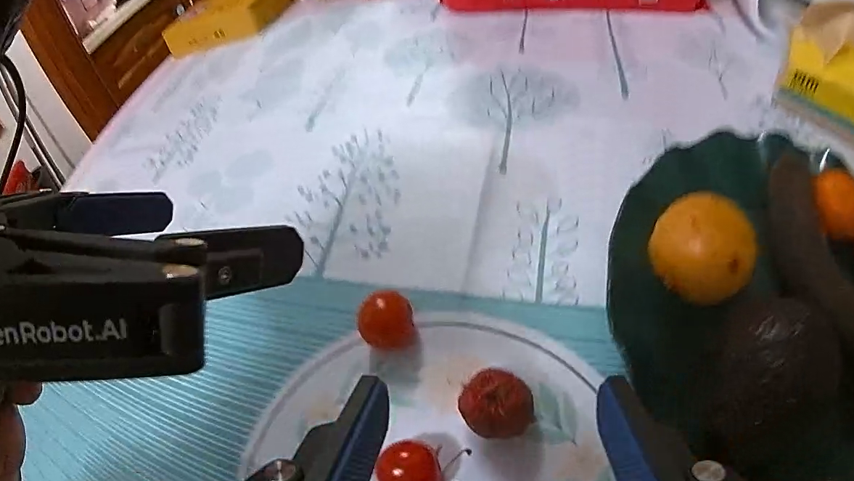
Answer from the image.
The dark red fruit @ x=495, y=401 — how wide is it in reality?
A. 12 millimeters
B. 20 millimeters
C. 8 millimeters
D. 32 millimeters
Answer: D
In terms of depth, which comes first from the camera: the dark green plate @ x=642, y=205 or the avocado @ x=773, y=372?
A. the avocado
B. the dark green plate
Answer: A
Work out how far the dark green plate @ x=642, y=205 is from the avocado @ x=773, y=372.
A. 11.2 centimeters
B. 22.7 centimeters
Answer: A
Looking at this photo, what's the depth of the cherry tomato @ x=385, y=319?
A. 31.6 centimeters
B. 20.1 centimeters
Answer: B
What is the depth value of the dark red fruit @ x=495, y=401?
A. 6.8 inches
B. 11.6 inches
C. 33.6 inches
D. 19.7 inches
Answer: A
